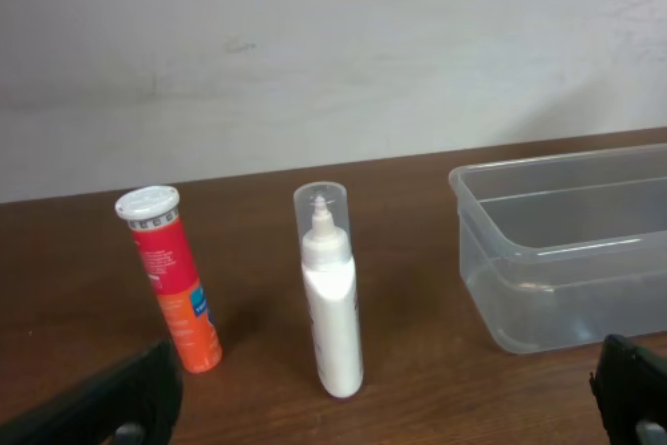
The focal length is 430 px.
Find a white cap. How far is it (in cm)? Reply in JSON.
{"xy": [146, 202], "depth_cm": 25.0}
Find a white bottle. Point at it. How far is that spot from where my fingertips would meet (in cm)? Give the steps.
Where the fingertips would meet: pixel (387, 361), depth ~ 9.5 cm
White bottle: pixel (327, 253), depth ~ 23.9 cm
Forward = object depth - fingertip depth = 23.9 - 9.5 = 14.4 cm
Right of the fingertips ~ -3.4 cm
Down from the fingertips ~ -0.9 cm
Straight-line distance = sqrt(forward**2 + right**2 + down**2) = sqrt(14.4**2 + (-3.4)**2 + (-0.9)**2) = 14.8 cm
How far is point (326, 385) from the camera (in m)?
0.287
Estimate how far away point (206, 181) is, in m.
0.601
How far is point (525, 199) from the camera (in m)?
0.385
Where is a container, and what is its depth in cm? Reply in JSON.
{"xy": [634, 241], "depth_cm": 26.8}
